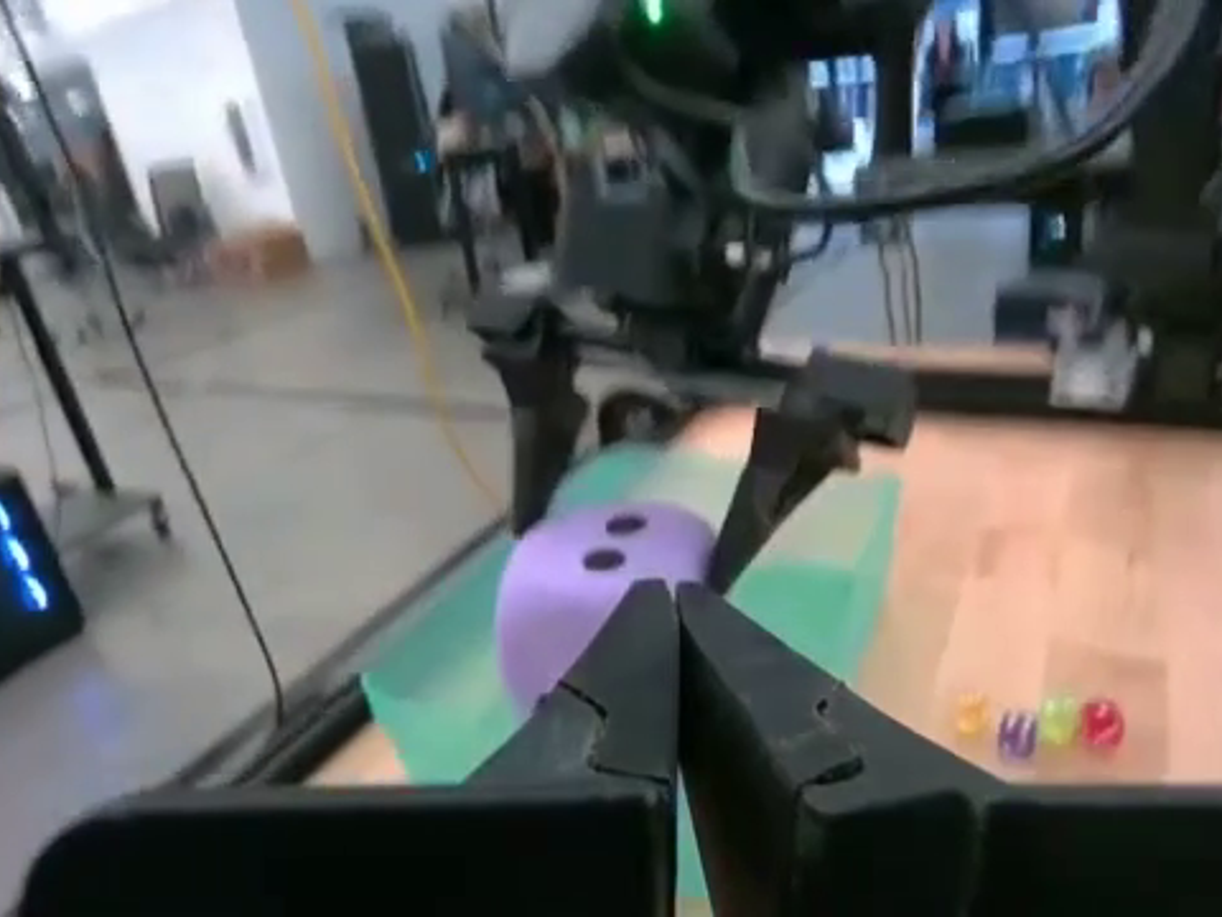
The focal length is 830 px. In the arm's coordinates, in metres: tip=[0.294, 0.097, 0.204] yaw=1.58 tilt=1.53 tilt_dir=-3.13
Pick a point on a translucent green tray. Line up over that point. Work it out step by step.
Translucent green tray: at (810, 587)
Where the gripper would land: below the picture
Offset right in the picture ≈ 0.092 m
Offset up in the picture ≈ 0.327 m
Picture right, in the arm's axes = (cos(yaw), sin(yaw)) = (cos(1.58), sin(1.58)) = (-0.009, 1.000)
Picture up, in the arm's axes = (-sin(yaw), cos(yaw)) = (-1.000, -0.009)
Move = offset right · picture right + offset up · picture up = 0.092 · (-0.009, 1.000) + 0.327 · (-1.000, -0.009) = (-0.328, 0.089) m
Goal = tip + move = (0.294, 0.097) + (-0.328, 0.089) = (-0.034, 0.186) m
Length of the move = √((-0.328)² + 0.089²) = 0.340 m
Already lined up (within 0.02 m)? 0.340 ≥ 0.02, so no
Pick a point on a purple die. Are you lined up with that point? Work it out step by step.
Purple die: at (596, 548)
Where the gripper would land: below the picture
Offset right in the picture ≈ -0.020 m
Offset up in the picture ≈ 0.185 m
Picture right, in the arm's axes = (cos(yaw), sin(yaw)) = (cos(1.58), sin(1.58)) = (-0.009, 1.000)
Picture up, in the arm's axes = (-sin(yaw), cos(yaw)) = (-1.000, -0.009)
Move = offset right · picture right + offset up · picture up = -0.020 · (-0.009, 1.000) + 0.185 · (-1.000, -0.009) = (-0.185, -0.022) m
Goal = tip + move = (0.294, 0.097) + (-0.185, -0.022) = (0.109, 0.075) m
Length of the move = √((-0.185)² + (-0.022)²) = 0.186 m
Lined up (within 0.02 m)? 0.186 ≥ 0.02, so no
